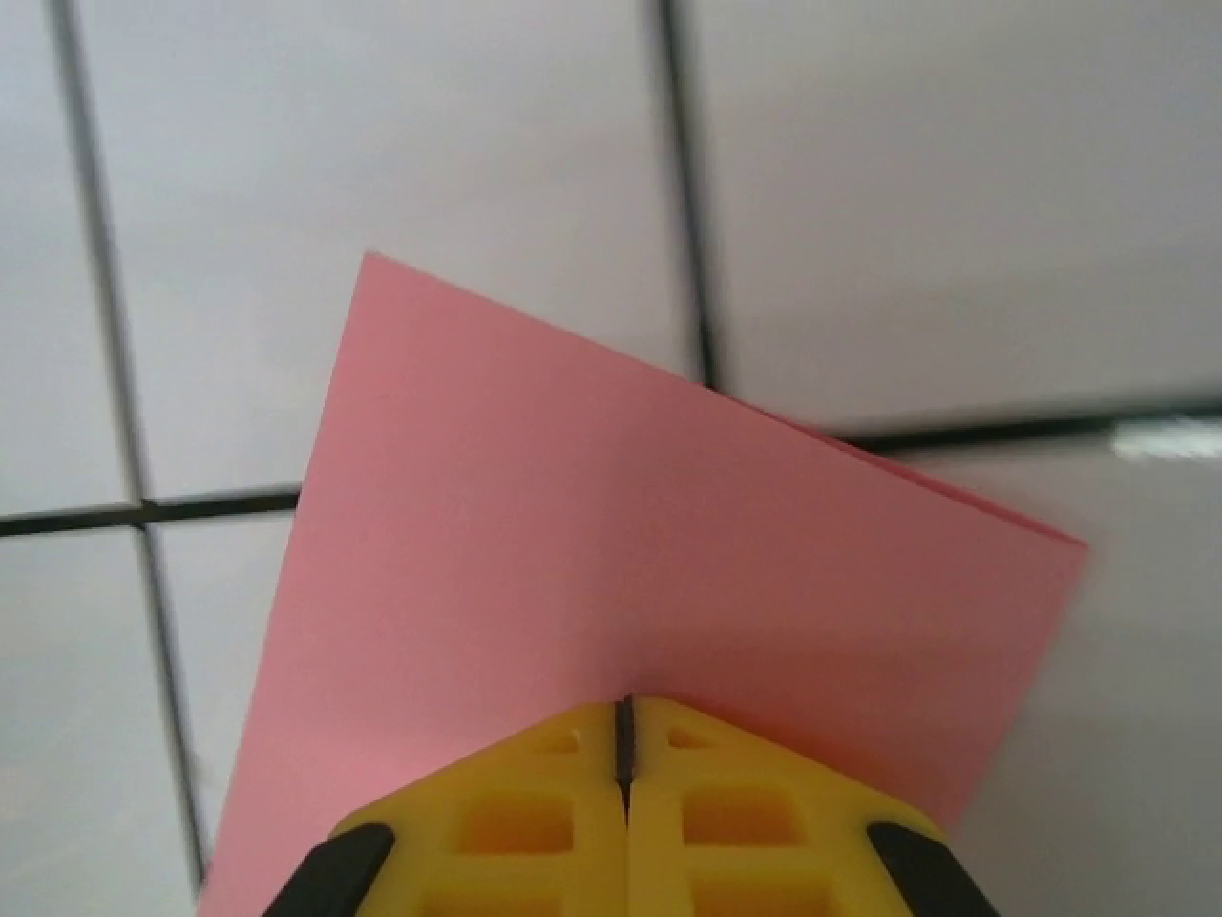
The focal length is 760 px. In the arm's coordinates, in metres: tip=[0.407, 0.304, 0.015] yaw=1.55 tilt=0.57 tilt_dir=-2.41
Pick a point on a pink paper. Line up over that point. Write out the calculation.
Pink paper: at (545, 526)
Going straight down, the gripper lands at: (635, 737)
Error right in the picture ≈ -0.012 m
Error up in the picture ≈ 0.027 m
Picture right, in the arm's axes = (cos(yaw), sin(yaw)) = (cos(1.55), sin(1.55)) = (0.021, 1.000)
Picture up, in the arm's axes = (-sin(yaw), cos(yaw)) = (-1.000, 0.021)
Move = error right × picture right + error up × picture up = -0.012 × (0.021, 1.000) + 0.027 × (-1.000, 0.021) = (-0.027, -0.011) m
New position = tip + move = (0.407, 0.304) + (-0.027, -0.011) = (0.380, 0.293) m
Distance to move = √((-0.027)² + (-0.011)²) = 0.029 m
Already lined up (within 0.02 m)? 0.029 ≥ 0.02, so no
